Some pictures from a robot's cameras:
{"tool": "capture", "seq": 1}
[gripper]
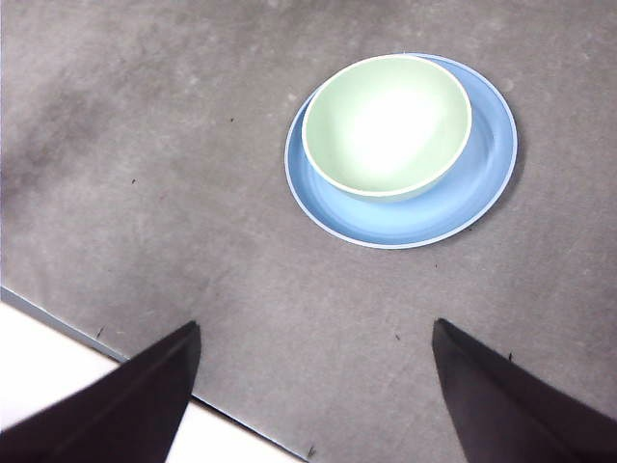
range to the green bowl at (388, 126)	420mm
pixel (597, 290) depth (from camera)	325mm
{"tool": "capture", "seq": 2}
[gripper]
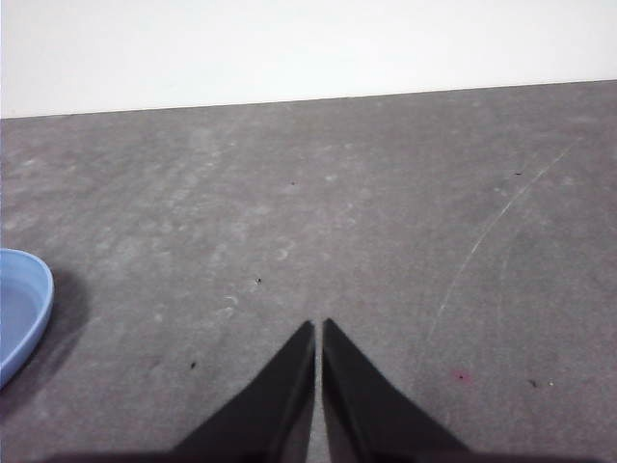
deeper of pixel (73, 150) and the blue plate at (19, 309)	Pixel (73, 150)
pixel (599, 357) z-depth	248mm
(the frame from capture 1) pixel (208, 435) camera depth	344mm
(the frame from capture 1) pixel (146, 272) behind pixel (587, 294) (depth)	89mm
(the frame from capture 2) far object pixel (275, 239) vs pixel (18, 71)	Pixel (18, 71)
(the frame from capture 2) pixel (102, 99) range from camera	722mm
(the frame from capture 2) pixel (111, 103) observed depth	726mm
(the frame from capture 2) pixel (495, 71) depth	655mm
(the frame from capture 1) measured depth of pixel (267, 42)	500mm
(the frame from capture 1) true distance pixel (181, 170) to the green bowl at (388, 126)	216mm
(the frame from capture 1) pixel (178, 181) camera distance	449mm
